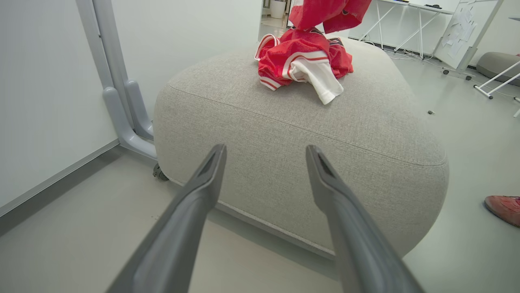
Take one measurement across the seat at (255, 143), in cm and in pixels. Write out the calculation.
True size: about 52.9 cm
Opposite edges: (154, 141), (444, 148)
Size in pixels = sqrt((444 - 154)^2 + (148 - 141)^2) = 290 px
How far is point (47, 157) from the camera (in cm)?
44.3
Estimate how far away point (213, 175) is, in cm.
8.5
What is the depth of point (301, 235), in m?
0.38
